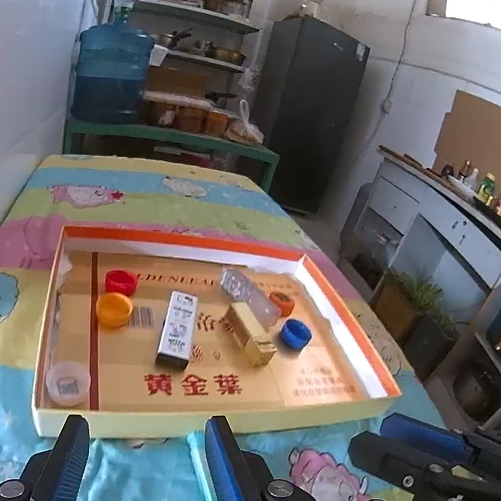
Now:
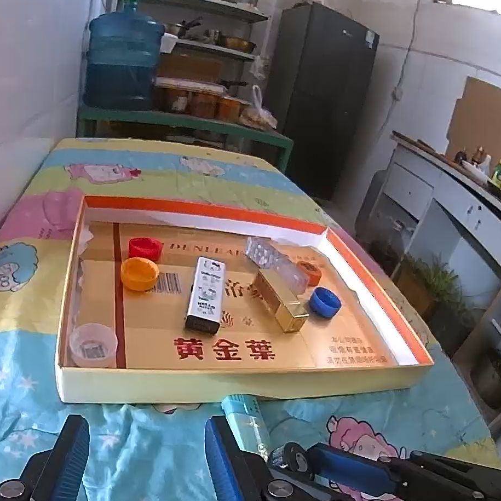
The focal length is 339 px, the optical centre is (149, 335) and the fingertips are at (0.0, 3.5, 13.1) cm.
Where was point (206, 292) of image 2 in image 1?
[177, 328]
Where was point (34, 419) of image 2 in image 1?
[14, 452]
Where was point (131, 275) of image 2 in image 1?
[105, 311]
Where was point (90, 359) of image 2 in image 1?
[65, 396]
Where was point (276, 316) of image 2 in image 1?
[245, 350]
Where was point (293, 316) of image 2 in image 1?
[261, 351]
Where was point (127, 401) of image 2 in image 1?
[99, 435]
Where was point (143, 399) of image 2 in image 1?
[113, 434]
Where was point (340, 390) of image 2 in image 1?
[305, 422]
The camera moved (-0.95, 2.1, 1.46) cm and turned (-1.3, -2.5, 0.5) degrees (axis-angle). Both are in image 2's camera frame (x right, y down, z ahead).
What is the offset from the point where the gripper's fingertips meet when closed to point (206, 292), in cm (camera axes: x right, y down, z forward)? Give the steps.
Same point in image 1: (177, 328)
Lens distortion: small
Without the rotation = (177, 328) rotated by (1.3, 2.5, -0.5) degrees = (192, 320)
Parallax in y = 320 - 292 = 28 px
Pixels from centre = 320 - 335 = -15 px
Depth = (focal length * move down - pixels from centre * move ahead) / parallax = (339 * 2.1 - (-15) * 1.46) / 28 = (711.9 - (-21.9)) / 28 = 733.8 / 28 = 26.2 cm
Right of the camera = (x - centre x) * depth / focal length = (206 - 149) * 26.2 / 339 = 4.4 cm
Down from the camera = (y - centre y) * depth / focal length = (292 - 335) * 26.2 / 339 = -3.3 cm
Offset = (right, down, depth) - fingertips = (4.4, -3.3, 26.2) - (0.0, 3.5, 13.1) = (4.4, -6.8, 13.1) cm
Would the fingertips close on that exact spot? no
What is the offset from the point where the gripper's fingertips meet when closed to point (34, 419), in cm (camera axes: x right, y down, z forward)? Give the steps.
Same point in image 1: (14, 452)
Lens distortion: too large to triangulate
Depth ≈ 18.1 cm
Right of the camera ≈ -6.5 cm
Down from the camera ≈ 4.8 cm
Offset = (right, down, depth) - fingertips = (-6.5, 4.8, 18.1) - (0.0, 3.5, 13.1) = (-6.5, 1.3, 5.0) cm
Would the fingertips close on that exact spot? no
